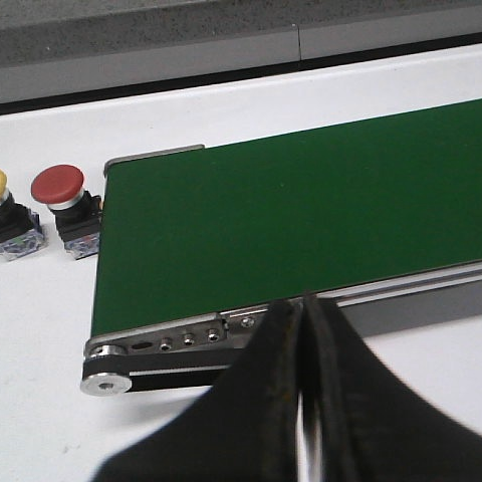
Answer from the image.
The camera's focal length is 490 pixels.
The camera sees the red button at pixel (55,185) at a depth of 36.9 cm.
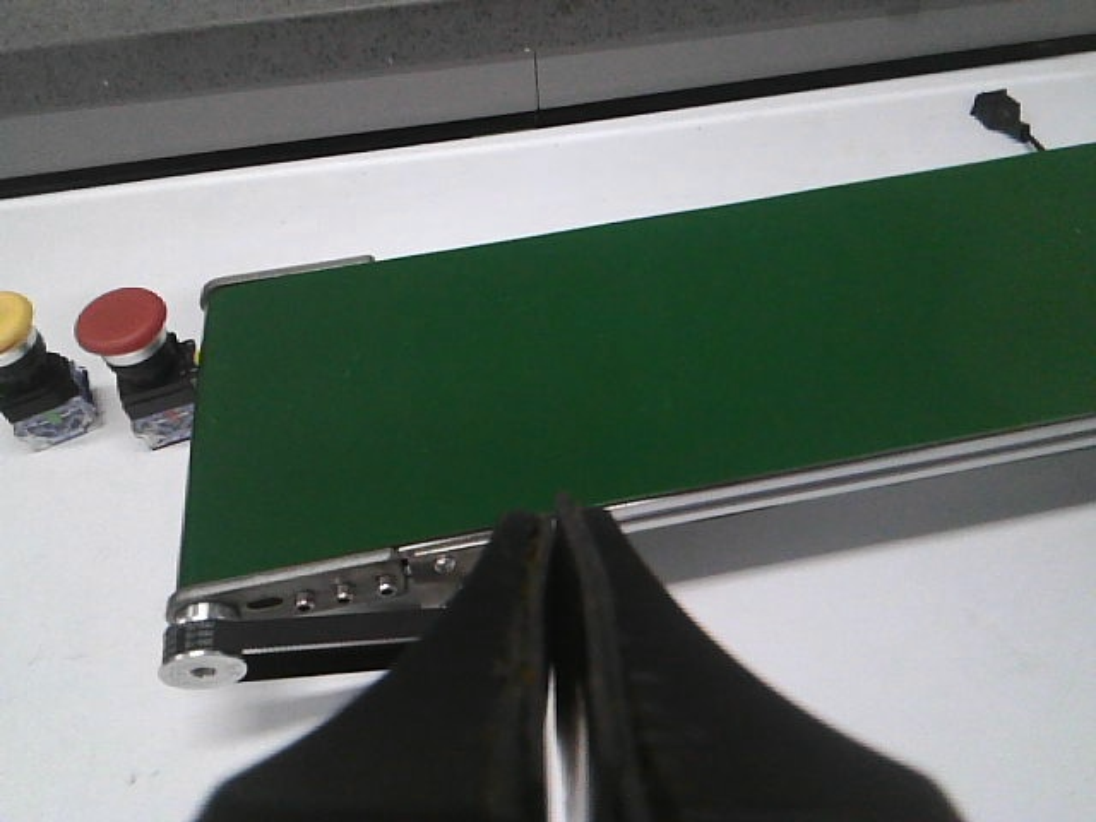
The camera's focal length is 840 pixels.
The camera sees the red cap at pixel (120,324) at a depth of 36.8 cm.
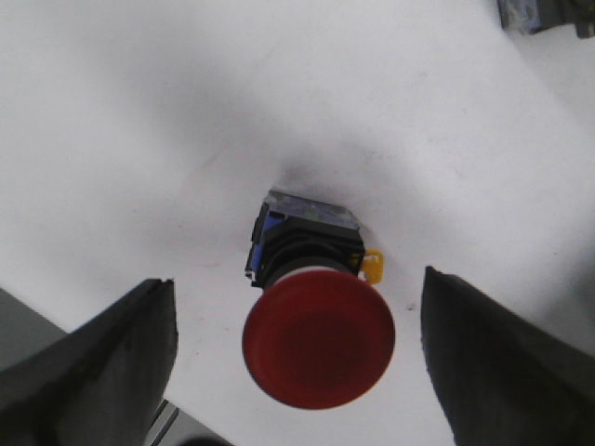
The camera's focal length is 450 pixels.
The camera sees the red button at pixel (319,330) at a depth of 11.2 cm.
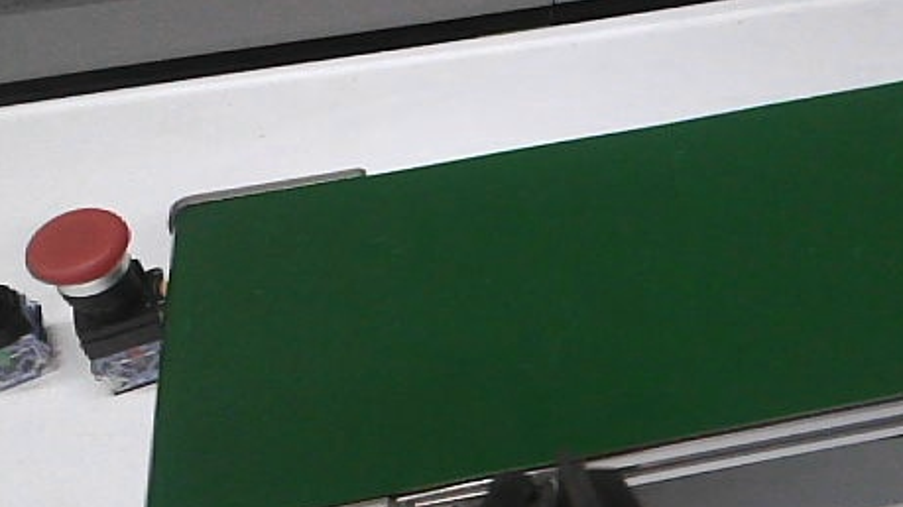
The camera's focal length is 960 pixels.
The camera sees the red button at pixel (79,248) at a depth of 37.1 cm.
